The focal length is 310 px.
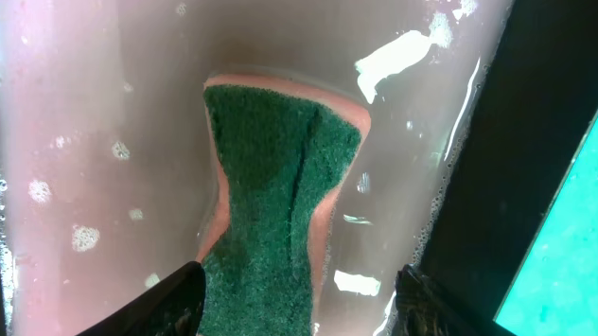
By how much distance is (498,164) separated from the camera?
9.7cm

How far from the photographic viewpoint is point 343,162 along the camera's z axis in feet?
0.312

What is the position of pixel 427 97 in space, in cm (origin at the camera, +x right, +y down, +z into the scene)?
(4.5, -2.5, 10.8)

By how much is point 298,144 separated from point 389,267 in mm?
73

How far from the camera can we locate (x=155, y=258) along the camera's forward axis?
0.428ft

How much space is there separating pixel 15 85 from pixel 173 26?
62 mm

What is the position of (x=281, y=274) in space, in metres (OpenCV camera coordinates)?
(-0.006, 0.035, 0.101)

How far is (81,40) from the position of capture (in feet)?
0.343

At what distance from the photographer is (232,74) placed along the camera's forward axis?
107mm

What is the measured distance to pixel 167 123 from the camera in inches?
4.45

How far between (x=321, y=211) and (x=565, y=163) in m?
0.067

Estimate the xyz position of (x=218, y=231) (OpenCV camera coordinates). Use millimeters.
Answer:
(-27, 21, 101)

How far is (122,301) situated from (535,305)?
0.606 feet

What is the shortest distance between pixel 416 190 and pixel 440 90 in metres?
0.038

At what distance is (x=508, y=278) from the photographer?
90 millimetres

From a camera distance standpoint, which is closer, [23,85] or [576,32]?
[576,32]

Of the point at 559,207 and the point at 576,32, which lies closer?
the point at 576,32

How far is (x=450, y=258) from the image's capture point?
0.369 feet

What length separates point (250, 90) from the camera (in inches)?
3.50

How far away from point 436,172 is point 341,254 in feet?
0.165

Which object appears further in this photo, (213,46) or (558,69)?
(213,46)
